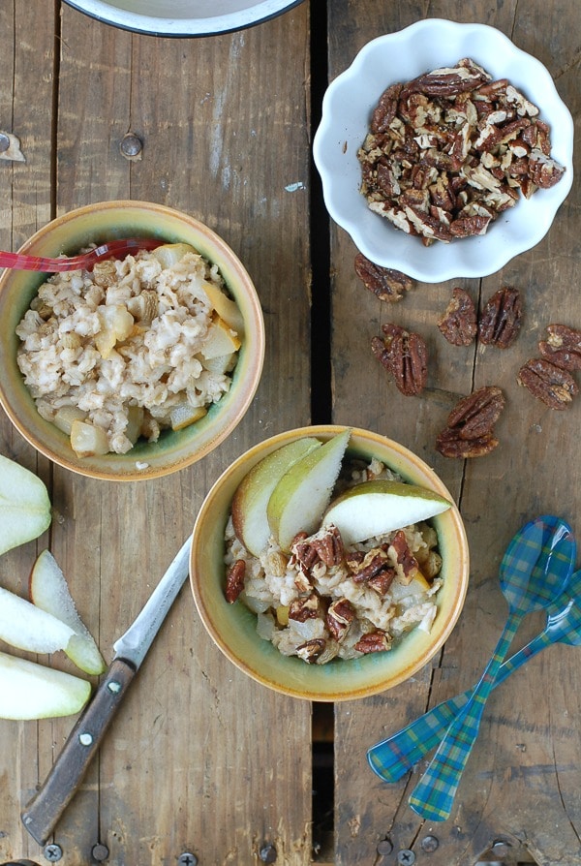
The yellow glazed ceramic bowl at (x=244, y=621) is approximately 0.134 m in width.
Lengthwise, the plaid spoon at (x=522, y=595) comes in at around 0.172 m.
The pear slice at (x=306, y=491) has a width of 0.026 m.
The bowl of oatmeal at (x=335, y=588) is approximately 0.135 m in width.
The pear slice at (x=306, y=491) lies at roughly 0.627 m from the camera.
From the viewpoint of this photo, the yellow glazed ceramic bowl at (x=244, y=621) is 0.656 m away.
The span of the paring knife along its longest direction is 0.180 m.
